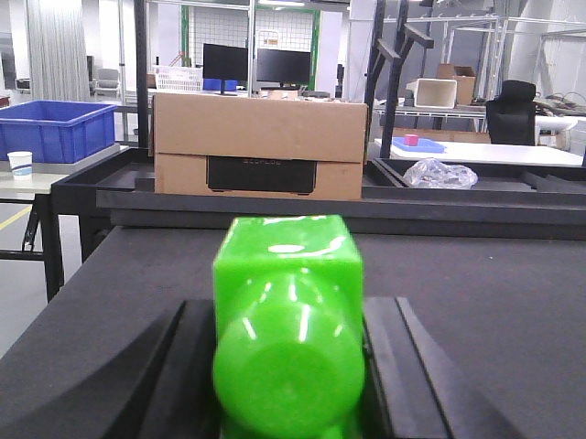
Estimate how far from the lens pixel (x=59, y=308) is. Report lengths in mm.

673 mm

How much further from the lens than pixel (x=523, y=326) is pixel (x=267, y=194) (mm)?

318 mm

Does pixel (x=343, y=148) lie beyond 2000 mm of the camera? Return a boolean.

False

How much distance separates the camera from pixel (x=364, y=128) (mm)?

977 mm

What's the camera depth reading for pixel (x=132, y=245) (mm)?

903 mm

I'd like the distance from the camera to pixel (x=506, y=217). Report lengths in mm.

1029 mm

